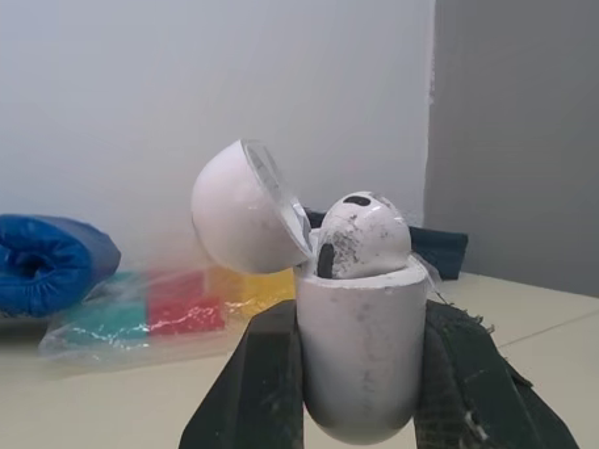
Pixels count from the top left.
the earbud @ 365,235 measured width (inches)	0.5
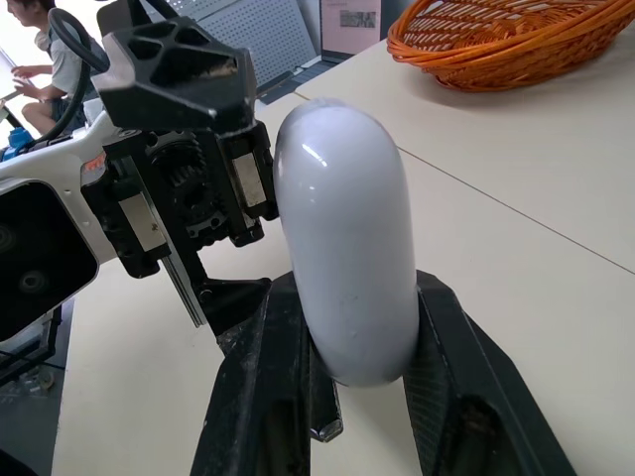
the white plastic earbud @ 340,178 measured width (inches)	0.8
